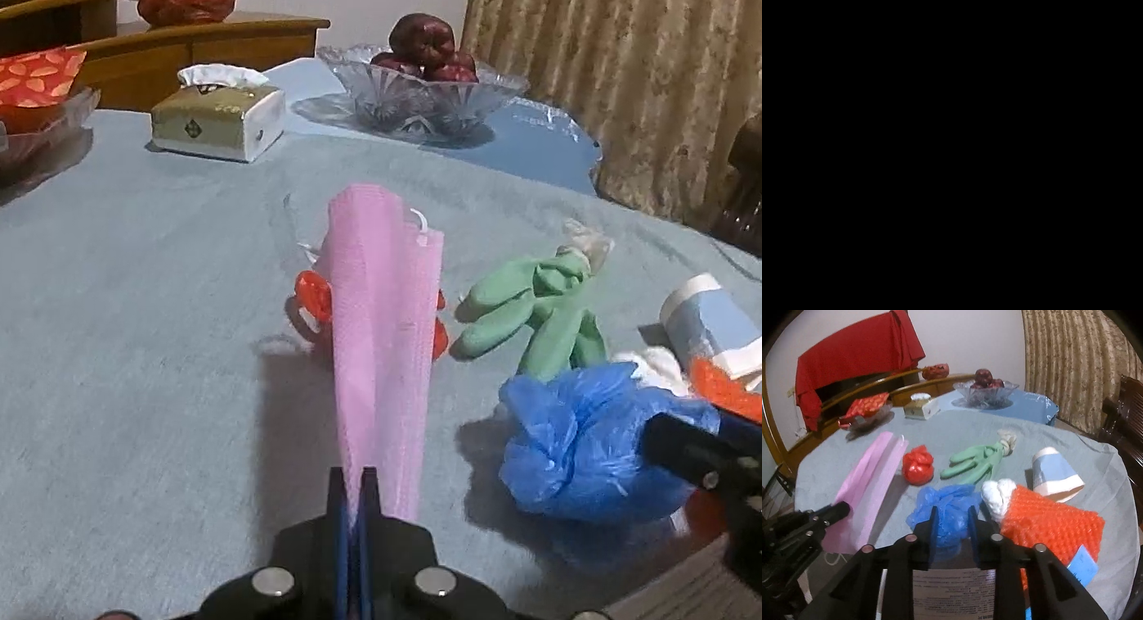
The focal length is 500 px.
> How far does the spot at (311,88) lie from the point of view of this shot?
Roughly 770 mm.
> Which is the closer of the two, the spot at (704,255) or the pink face mask near (384,325)?
The pink face mask near (384,325).
> Could you estimate how far the tissue box near (221,116) is from the camera?
Roughly 442 mm.
> Camera-to-spot at (230,294) range?
Roughly 295 mm.
> how much behind the spot at (221,493) is the spot at (332,67)
Roughly 378 mm.
